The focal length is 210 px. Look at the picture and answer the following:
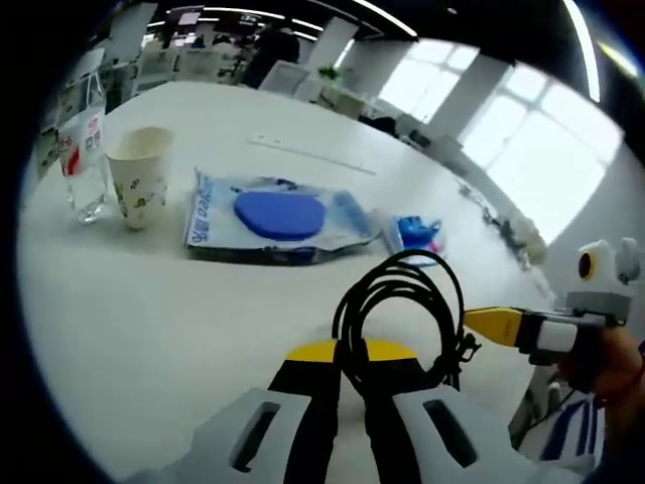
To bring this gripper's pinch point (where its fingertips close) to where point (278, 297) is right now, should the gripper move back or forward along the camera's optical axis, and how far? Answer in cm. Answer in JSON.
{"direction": "forward", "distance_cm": 5.1}

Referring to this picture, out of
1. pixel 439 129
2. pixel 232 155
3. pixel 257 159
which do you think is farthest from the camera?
pixel 439 129

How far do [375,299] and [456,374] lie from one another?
0.316 ft

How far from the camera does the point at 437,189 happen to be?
0.705 meters

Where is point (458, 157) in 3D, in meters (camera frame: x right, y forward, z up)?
(1.457, 2.282, 1.158)

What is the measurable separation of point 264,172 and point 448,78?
11.953 ft

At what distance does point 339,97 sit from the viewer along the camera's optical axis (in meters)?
2.944

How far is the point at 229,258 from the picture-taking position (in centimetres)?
17.5

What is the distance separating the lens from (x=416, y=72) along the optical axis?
2.734 m

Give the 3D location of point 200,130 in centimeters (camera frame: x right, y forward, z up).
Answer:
(-27.2, 29.1, 22.3)

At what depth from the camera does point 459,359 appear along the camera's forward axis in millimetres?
145

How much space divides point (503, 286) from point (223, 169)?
66.3 centimetres

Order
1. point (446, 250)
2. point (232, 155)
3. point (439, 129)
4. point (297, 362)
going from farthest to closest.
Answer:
point (439, 129) → point (446, 250) → point (232, 155) → point (297, 362)

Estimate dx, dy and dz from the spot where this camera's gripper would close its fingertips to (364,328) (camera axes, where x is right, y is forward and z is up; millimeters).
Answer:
(22, 71, -26)

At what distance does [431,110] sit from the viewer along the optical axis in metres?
2.605

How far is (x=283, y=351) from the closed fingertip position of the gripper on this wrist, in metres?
0.056

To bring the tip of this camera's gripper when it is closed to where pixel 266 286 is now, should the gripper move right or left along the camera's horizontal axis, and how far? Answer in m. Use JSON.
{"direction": "left", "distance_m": 0.065}

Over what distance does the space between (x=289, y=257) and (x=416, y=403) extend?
175 mm

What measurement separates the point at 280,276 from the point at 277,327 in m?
0.050

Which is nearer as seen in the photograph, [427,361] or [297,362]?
[297,362]

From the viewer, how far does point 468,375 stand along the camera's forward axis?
8.09 inches

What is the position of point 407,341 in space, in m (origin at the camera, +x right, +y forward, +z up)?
(0.068, 0.206, -0.098)

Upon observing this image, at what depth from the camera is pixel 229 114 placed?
1.265 ft

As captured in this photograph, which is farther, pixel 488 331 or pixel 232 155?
pixel 232 155

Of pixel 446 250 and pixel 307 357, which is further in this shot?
pixel 446 250

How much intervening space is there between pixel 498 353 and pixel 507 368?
41 mm

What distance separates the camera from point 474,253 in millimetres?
474
